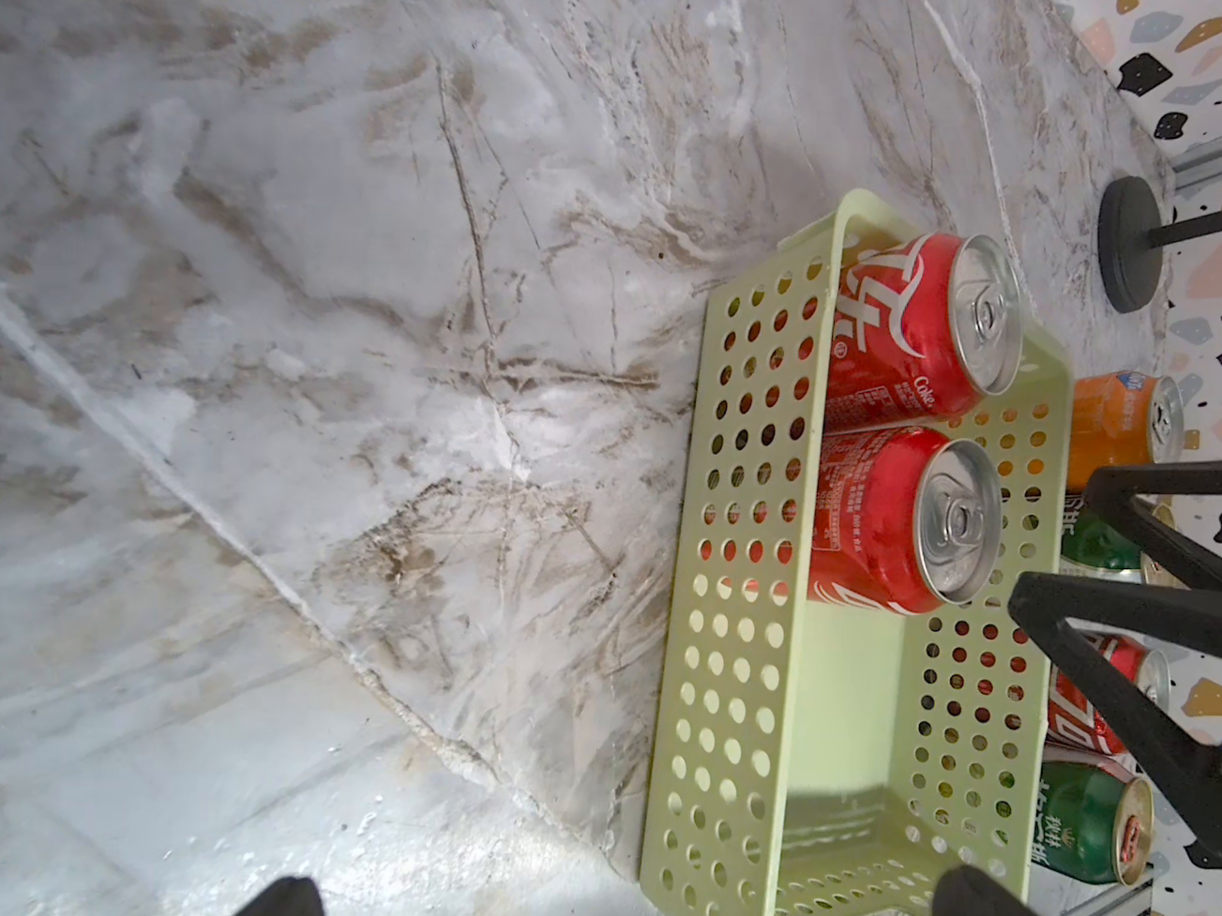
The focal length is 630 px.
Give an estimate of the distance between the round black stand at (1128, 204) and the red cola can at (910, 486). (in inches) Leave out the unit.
22.3
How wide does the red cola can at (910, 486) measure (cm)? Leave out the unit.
6.8
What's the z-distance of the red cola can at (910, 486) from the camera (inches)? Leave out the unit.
8.4
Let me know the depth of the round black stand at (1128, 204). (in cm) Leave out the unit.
56.6
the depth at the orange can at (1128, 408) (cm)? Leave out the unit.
34.0
